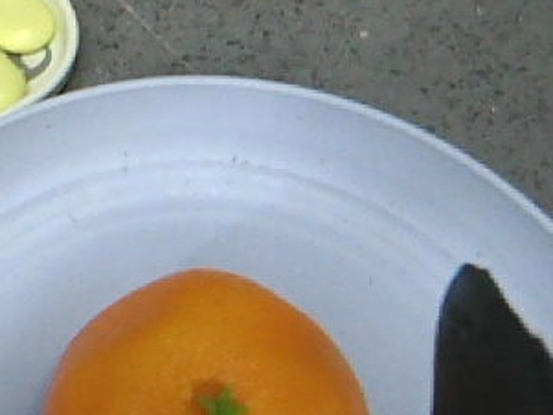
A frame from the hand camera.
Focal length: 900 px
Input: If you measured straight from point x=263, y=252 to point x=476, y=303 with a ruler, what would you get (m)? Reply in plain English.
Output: Point x=476, y=303 lies at a distance from point x=263, y=252 of about 0.157 metres.
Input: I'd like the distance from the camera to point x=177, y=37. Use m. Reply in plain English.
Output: The z-distance from the camera to point x=177, y=37 is 0.304 metres.
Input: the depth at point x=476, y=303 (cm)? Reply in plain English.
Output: The depth of point x=476, y=303 is 10.8 centimetres.
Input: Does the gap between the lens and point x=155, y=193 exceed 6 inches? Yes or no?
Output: yes
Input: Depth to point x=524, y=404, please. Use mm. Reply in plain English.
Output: The distance from the camera to point x=524, y=404 is 94 millimetres.
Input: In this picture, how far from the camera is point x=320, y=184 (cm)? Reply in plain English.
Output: The range from the camera to point x=320, y=184 is 26.7 centimetres.
